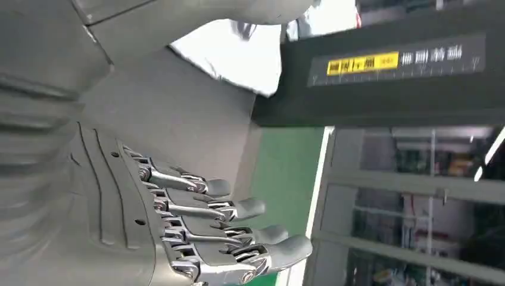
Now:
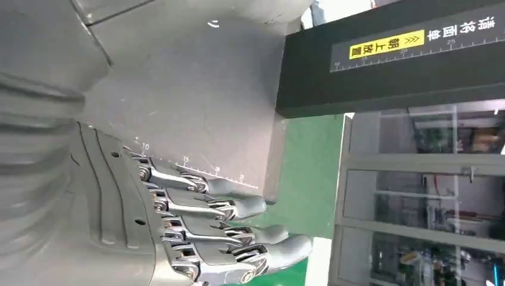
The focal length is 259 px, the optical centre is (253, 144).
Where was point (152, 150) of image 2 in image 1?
hidden
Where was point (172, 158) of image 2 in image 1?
hidden
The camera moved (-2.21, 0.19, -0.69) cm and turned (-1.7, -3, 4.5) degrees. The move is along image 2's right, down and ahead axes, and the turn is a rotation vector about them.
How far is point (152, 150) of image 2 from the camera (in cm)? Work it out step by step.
Match in image 1: hidden, so can't triangulate
Estimated depth ≈ 27.0 cm
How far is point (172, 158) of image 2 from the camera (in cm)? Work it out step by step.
Match in image 1: hidden, so can't triangulate
Estimated depth ≈ 29.0 cm
